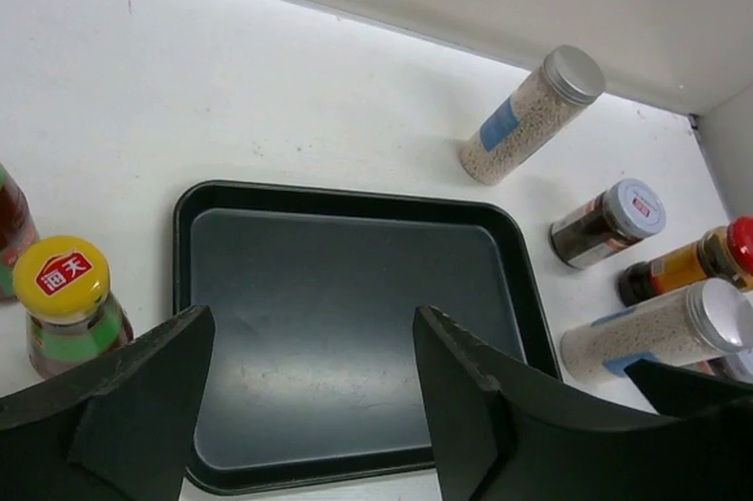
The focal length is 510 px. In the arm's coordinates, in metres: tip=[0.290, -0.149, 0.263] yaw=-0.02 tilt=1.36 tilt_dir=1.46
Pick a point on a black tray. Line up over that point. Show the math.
Black tray: at (313, 279)
Spot straight below the gripper: (194, 433)
Error right in the image ≈ 0.086 m
Error up in the image ≈ 0.132 m
Image right, in the arm's axes = (cos(yaw), sin(yaw)) = (cos(-0.02), sin(-0.02)) = (1.000, -0.020)
Image up, in the arm's axes = (-sin(yaw), cos(yaw)) = (0.020, 1.000)
Move = error right * image right + error up * image up = 0.086 * (1.000, -0.020) + 0.132 * (0.020, 1.000) = (0.089, 0.130) m
Target = tip + move = (0.290, -0.149) + (0.089, 0.130) = (0.379, -0.019) m
Distance to move = sqrt(0.089^2 + 0.130^2) = 0.158 m
Lined up before the move (within 0.02 m)? 0.158 >= 0.02, so no
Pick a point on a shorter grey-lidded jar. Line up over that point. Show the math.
Shorter grey-lidded jar: at (566, 82)
Spot straight below the gripper: (194, 433)
Error right in the image ≈ 0.260 m
Error up in the image ≈ 0.278 m
Image right, in the arm's axes = (cos(yaw), sin(yaw)) = (cos(-0.02), sin(-0.02)) = (1.000, -0.020)
Image up, in the arm's axes = (-sin(yaw), cos(yaw)) = (0.020, 1.000)
Move = error right * image right + error up * image up = 0.260 * (1.000, -0.020) + 0.278 * (0.020, 1.000) = (0.266, 0.273) m
Target = tip + move = (0.290, -0.149) + (0.266, 0.273) = (0.556, 0.124) m
Distance to move = sqrt(0.266^2 + 0.273^2) = 0.381 m
Lined up before the move (within 0.02 m)? 0.381 >= 0.02, so no
